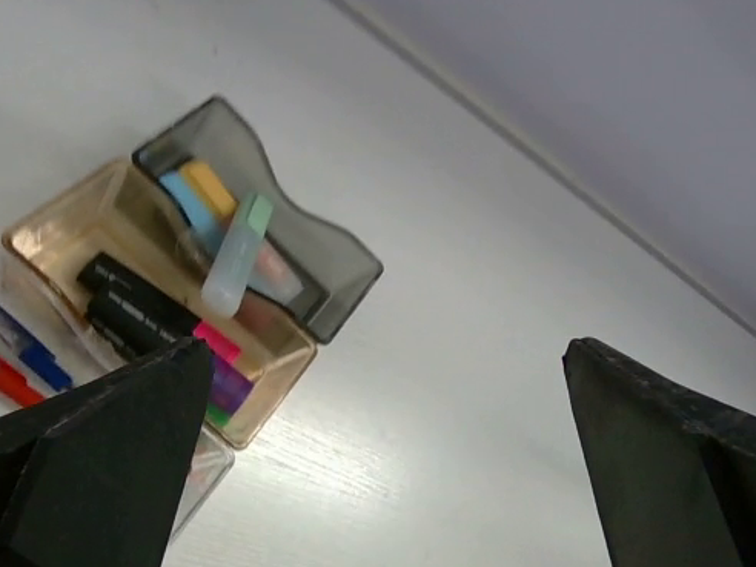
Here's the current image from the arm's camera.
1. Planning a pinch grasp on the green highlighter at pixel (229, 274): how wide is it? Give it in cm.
2.3 centimeters
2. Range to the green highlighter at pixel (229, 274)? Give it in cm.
34.7 centimeters
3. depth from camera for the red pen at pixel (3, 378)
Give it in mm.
310 millimeters
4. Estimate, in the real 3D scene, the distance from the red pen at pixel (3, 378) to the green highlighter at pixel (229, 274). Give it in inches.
5.0 inches
